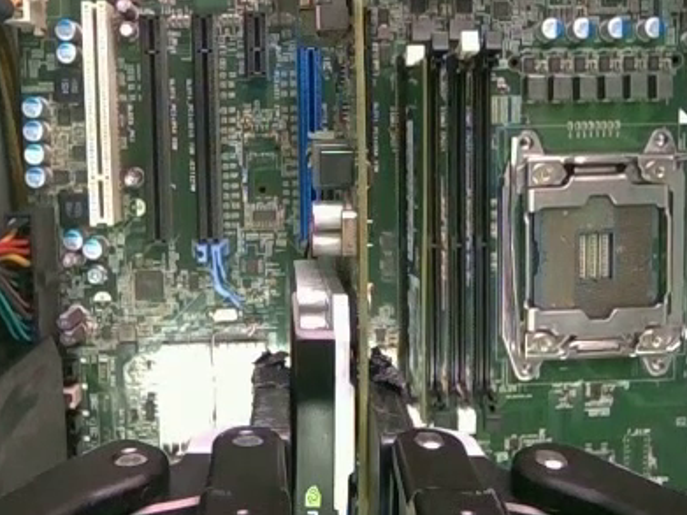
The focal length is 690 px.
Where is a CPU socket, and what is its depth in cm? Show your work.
Location: (592, 222)
Edge pixels: (591, 156), (594, 358)
Span in the image = √((594 - 591)² + (358 - 156)²) = 202 px
Real span ≈ 8.3 cm
Distance from the camera = focal length × real span / span in the image = 690 × 8.3 / 202 = 28.4 cm
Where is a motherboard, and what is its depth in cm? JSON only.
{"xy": [584, 280], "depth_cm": 28.2}
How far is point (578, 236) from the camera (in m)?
0.281
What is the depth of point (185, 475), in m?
0.103
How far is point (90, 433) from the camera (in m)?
0.285
